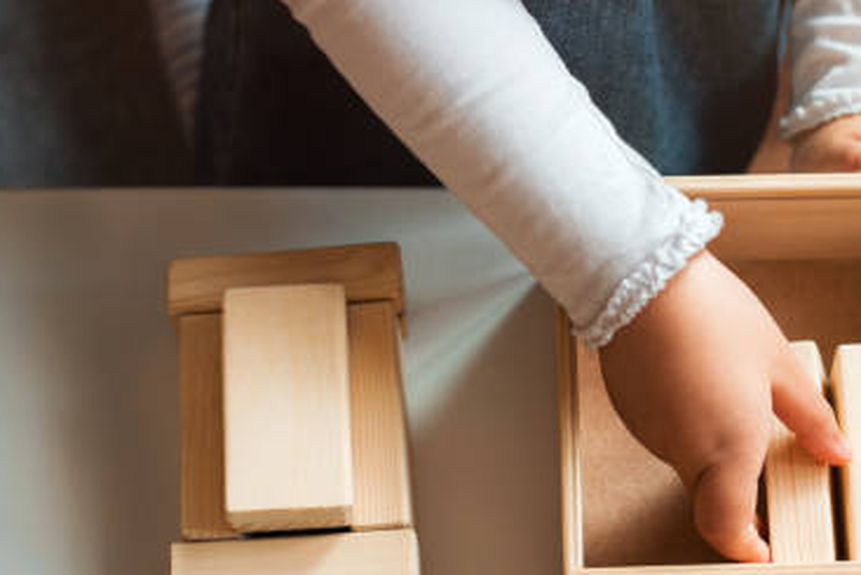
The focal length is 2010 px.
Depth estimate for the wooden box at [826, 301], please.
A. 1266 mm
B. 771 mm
B
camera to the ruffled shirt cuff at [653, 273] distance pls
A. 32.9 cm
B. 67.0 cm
B
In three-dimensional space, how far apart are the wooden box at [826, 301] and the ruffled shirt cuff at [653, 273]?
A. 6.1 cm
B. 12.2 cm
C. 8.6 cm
B
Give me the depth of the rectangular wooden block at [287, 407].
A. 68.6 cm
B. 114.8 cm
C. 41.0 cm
A
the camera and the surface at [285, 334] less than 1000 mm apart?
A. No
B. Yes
B
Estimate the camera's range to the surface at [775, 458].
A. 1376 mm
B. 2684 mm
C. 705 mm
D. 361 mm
C
